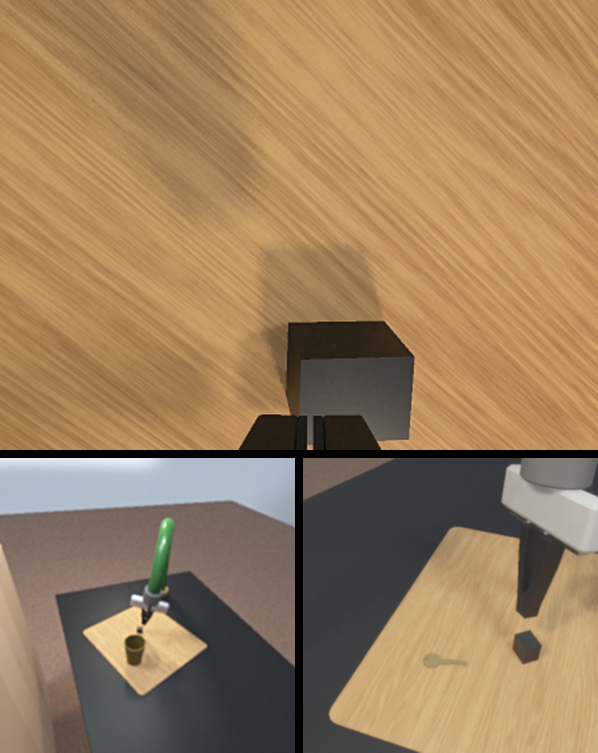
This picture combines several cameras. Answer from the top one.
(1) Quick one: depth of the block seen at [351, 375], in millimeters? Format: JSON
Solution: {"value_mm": 136}
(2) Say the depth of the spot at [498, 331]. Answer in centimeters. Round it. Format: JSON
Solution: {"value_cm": 17}
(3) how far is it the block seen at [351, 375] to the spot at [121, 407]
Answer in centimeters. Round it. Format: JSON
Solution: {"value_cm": 7}
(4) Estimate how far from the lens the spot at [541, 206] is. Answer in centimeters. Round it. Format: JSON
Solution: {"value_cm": 16}
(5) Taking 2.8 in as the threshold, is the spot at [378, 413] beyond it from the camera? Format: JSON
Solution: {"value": true}
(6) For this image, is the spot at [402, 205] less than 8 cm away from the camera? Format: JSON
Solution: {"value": false}
